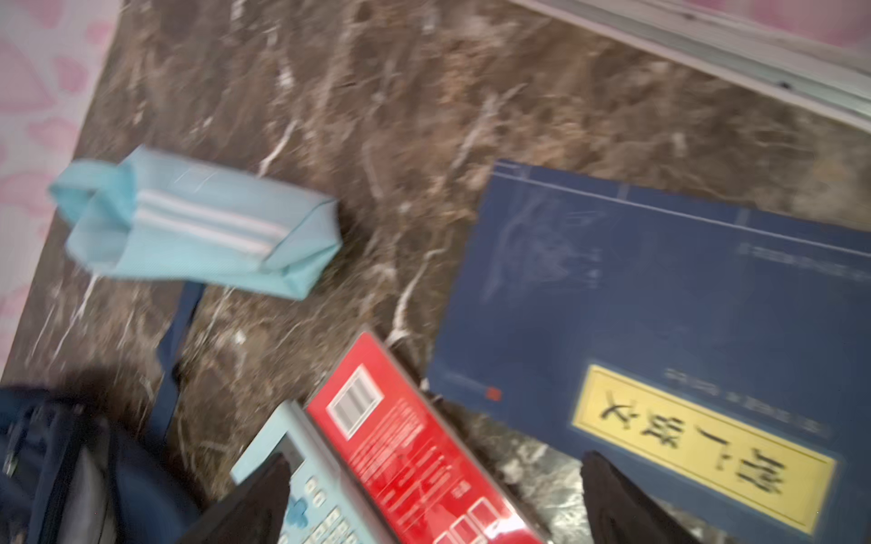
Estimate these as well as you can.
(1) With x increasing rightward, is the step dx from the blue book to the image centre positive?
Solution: no
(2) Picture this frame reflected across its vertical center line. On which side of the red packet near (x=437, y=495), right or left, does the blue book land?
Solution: left
